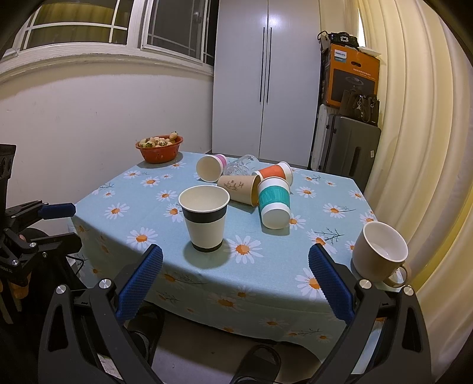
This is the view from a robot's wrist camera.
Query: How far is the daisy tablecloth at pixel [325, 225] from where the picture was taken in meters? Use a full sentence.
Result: From the lens, the daisy tablecloth at pixel [325, 225] is about 0.355 meters away.
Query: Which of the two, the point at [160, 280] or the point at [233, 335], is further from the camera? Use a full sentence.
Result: Given the point at [160, 280] and the point at [233, 335], the farther one from the lens is the point at [233, 335].
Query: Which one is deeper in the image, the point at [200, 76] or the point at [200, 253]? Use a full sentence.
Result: Of the point at [200, 253] and the point at [200, 76], the camera is farther from the point at [200, 76].
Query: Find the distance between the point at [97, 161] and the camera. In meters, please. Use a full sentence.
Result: In camera coordinates, the point at [97, 161] has a depth of 0.649 meters.
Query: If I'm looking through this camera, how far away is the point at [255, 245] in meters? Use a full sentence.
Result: Seen from the camera, the point at [255, 245] lies at a depth of 0.304 meters.
